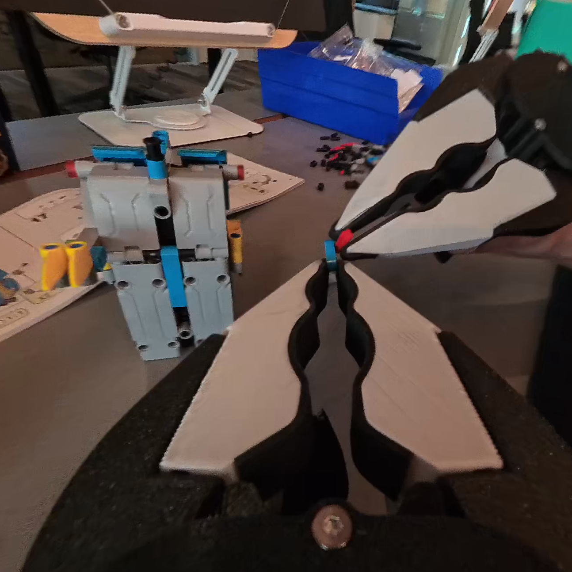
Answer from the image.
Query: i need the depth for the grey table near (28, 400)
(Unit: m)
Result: About 0.211 m from the camera.
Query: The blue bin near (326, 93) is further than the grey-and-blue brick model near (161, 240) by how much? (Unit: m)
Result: Estimated 0.414 m.
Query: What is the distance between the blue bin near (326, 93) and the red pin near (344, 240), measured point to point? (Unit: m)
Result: ~0.558 m
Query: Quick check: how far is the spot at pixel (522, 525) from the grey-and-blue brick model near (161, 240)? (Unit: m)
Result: About 0.183 m.
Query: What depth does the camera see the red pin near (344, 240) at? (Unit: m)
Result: The red pin near (344, 240) sits about 0.142 m away.
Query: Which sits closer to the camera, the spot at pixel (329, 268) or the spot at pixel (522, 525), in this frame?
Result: It's the spot at pixel (522, 525).
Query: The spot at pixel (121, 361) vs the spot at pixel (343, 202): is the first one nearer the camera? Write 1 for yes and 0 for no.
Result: 1
